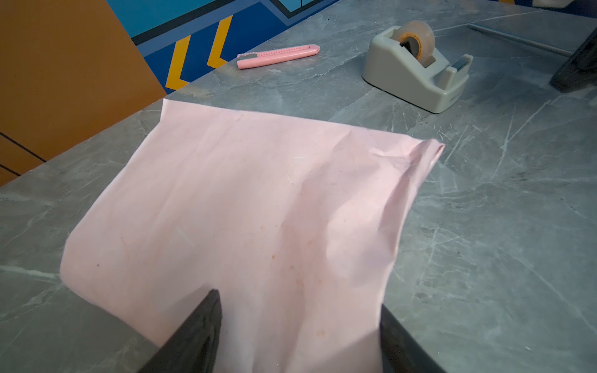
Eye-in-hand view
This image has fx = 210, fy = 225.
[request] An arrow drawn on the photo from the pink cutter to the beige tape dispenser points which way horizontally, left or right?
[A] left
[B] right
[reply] [B]
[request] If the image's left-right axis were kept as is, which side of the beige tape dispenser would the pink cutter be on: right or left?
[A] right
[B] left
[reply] [B]
